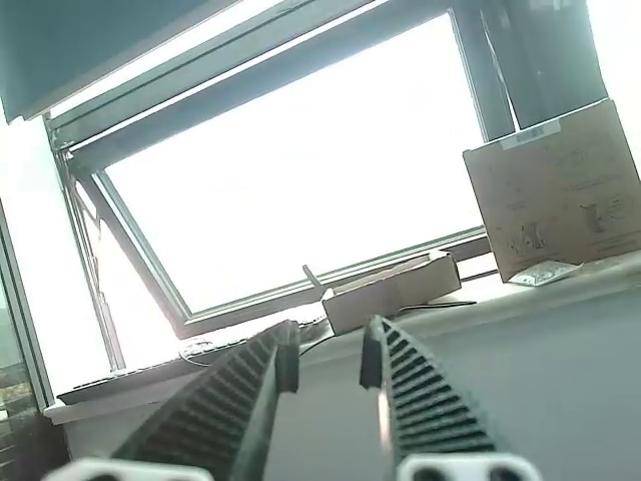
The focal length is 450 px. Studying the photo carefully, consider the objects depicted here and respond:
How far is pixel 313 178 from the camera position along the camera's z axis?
0.891 metres

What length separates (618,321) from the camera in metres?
0.526

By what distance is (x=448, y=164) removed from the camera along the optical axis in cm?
81.2

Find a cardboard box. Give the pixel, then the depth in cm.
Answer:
(561,199), 57.2 cm

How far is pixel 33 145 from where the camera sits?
3.203ft

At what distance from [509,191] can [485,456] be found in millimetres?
561

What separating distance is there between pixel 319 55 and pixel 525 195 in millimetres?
456

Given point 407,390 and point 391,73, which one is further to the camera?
point 391,73

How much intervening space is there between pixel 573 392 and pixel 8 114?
1.042m

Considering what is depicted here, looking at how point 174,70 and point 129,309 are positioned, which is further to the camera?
point 129,309

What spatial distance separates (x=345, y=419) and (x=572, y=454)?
0.956ft

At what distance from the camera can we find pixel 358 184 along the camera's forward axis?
2.847 feet

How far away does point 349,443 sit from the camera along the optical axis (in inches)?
25.47

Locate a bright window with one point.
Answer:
(300,181)

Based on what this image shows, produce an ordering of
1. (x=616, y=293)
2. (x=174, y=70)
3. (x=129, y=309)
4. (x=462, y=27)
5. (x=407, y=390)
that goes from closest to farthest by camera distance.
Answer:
(x=407, y=390) < (x=616, y=293) < (x=462, y=27) < (x=174, y=70) < (x=129, y=309)

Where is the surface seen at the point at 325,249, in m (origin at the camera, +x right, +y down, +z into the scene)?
(-0.017, 0.016, 0.910)

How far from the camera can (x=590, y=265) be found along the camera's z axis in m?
0.565

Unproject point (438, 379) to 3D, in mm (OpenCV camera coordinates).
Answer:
(23, 30, 98)

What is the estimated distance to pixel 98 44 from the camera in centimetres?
77.3
